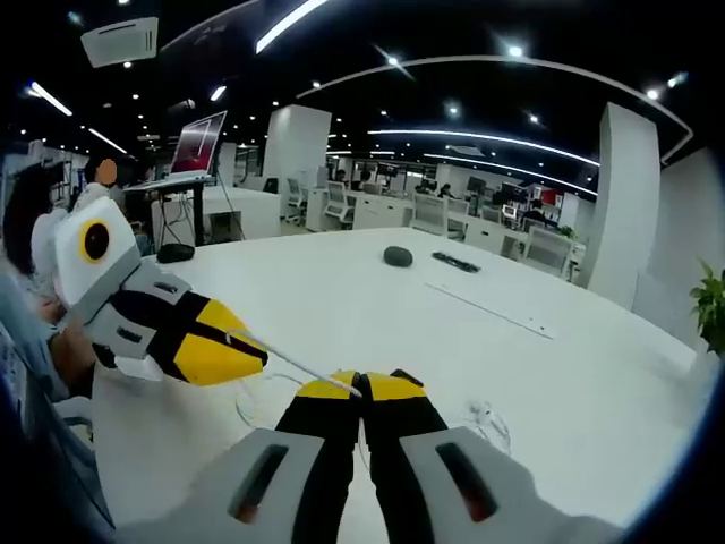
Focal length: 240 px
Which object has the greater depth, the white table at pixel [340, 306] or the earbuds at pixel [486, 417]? the white table
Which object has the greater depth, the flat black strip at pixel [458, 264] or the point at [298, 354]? the flat black strip at pixel [458, 264]
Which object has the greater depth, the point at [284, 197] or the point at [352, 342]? the point at [284, 197]
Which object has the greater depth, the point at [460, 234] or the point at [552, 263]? the point at [460, 234]
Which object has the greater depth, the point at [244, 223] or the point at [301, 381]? the point at [244, 223]
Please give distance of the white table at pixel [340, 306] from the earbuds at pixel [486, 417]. 257 millimeters
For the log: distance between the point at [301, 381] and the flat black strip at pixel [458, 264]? 573 millimeters
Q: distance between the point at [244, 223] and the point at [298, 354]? 1979 millimeters
